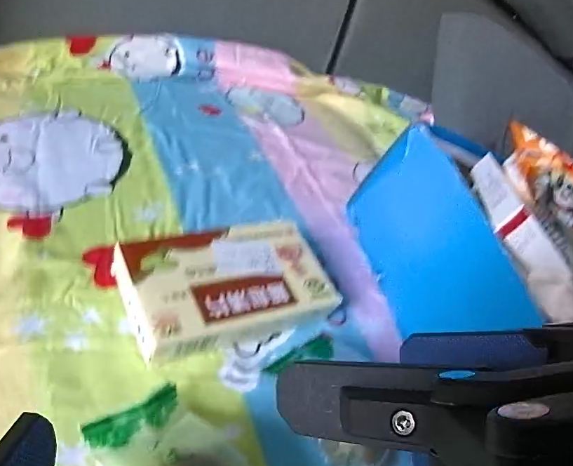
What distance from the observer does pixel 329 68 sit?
716 millimetres

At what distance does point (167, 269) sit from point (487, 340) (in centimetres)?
21.7

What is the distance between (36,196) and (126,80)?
24.8 centimetres

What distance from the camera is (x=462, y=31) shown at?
0.736 m

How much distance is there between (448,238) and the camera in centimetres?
32.7

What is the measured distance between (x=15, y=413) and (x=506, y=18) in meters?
1.084

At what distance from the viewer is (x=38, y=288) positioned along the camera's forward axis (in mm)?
260

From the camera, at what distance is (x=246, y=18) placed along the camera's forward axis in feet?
1.944

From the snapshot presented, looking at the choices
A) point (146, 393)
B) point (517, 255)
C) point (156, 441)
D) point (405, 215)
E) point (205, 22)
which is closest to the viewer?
point (156, 441)

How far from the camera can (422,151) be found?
1.162ft

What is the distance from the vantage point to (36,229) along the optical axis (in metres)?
0.293

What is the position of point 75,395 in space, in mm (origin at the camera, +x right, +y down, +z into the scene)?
(-125, 95, 223)

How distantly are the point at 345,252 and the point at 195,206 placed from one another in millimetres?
146

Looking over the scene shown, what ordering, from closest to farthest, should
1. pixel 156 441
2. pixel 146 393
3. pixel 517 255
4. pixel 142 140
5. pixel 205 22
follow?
pixel 156 441 < pixel 146 393 < pixel 517 255 < pixel 142 140 < pixel 205 22

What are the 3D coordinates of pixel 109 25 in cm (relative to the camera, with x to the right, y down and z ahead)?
(-22.7, -28.8, 50.4)

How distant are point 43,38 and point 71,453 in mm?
510

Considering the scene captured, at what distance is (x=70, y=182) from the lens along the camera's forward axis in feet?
1.118

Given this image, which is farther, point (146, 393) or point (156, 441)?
point (146, 393)

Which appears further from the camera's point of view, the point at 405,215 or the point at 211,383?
the point at 405,215

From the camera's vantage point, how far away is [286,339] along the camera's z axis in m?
0.311

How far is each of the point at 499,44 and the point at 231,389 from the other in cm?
82.5

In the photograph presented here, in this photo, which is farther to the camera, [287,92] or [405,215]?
[287,92]

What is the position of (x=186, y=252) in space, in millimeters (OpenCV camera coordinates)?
(-69, 13, 294)
